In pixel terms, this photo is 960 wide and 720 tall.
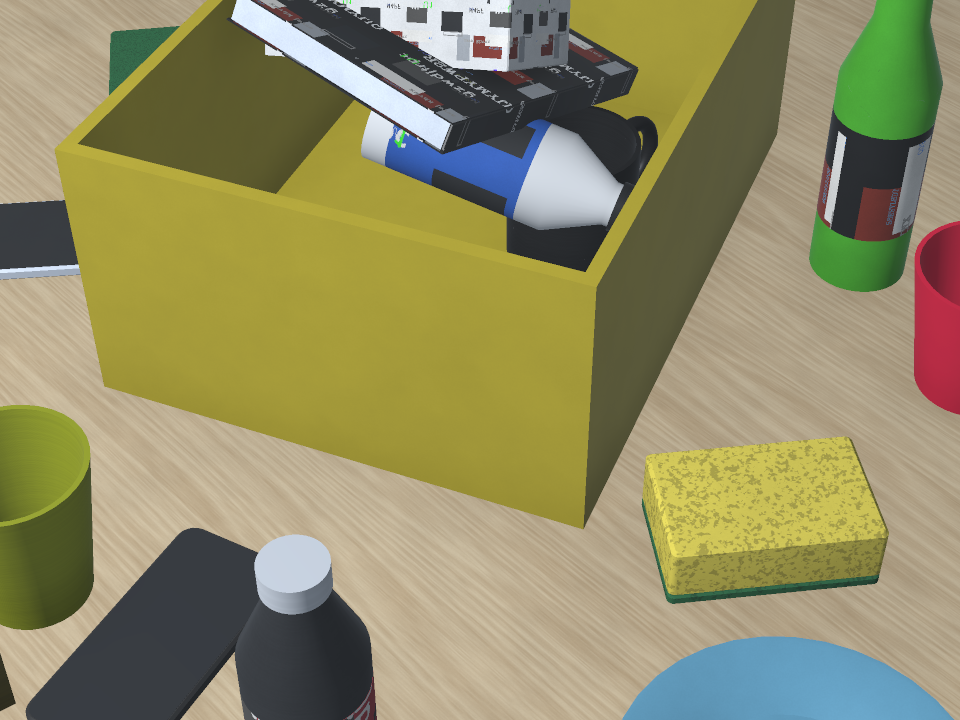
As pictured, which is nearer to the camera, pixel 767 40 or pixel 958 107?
pixel 767 40

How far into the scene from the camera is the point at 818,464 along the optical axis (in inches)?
35.31

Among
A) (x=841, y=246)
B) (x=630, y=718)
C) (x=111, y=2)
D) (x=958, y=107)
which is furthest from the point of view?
(x=111, y=2)

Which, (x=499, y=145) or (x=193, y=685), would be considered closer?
(x=193, y=685)

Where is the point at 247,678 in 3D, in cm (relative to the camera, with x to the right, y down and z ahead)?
(-9.4, 12.9, 68.8)

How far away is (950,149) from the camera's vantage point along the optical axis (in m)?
1.175

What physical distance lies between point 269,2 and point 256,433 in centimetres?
24.2

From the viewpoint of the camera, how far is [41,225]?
110.3cm

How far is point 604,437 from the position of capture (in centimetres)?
90.6

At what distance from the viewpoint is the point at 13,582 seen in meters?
0.833

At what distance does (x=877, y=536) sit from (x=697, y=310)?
0.234 metres

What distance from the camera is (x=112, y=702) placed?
82.4 centimetres

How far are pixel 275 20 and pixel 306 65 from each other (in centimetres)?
3.0

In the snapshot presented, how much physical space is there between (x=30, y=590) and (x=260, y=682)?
208 mm

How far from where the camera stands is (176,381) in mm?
972

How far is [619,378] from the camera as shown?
2.965 feet

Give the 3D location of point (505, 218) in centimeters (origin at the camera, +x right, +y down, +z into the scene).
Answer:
(1.7, -9.3, 111.5)

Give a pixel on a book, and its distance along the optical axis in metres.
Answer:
(427, 81), 0.915 metres
